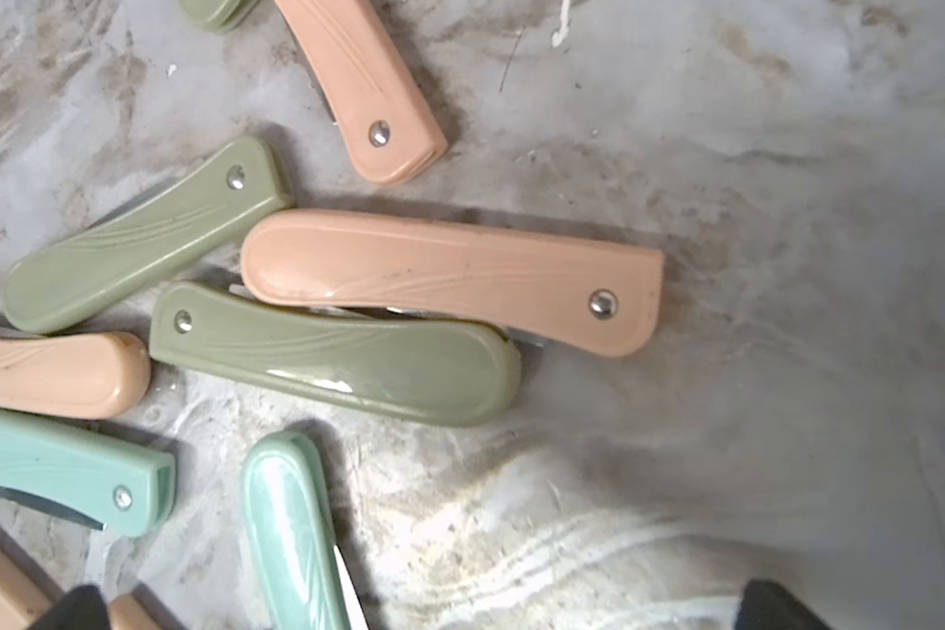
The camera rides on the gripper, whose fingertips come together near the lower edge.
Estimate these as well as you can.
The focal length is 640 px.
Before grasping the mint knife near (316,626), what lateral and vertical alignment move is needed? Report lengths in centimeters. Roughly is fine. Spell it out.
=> Three centimetres left, five centimetres down
